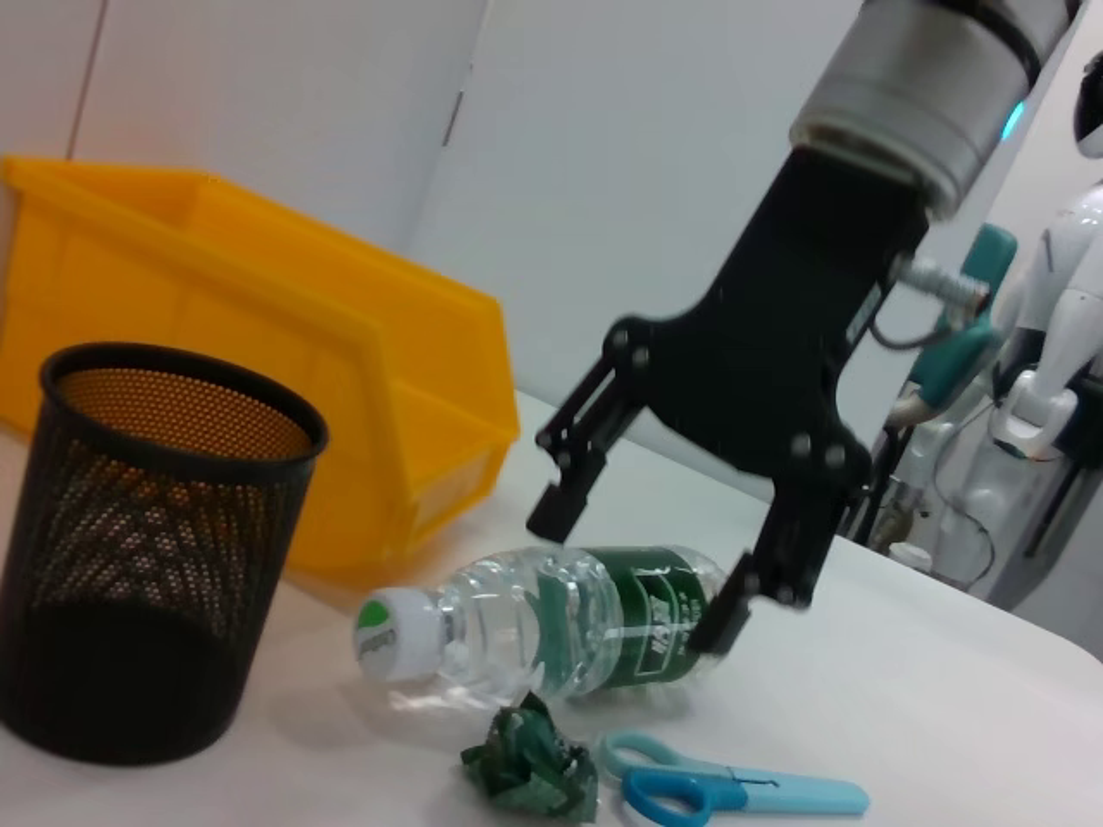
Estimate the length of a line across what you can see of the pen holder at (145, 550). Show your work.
Actual size ≈ 13.0 cm
Opposite edges: (114, 766), (194, 353)
Apparent size = √((194 − 114)² + (766 − 353)²) = 421 px
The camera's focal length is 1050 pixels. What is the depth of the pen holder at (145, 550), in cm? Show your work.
Depth = focal length × actual size / apparent size = 1050 × 13.0 / 421 = 32.4 cm
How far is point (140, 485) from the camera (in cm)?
28.4
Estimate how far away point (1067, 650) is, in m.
0.732
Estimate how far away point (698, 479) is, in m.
0.794
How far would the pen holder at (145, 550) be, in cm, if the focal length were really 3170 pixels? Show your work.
Depth = focal length × actual size / apparent size = 3170 × 13.0 / 421 = 97.9 cm
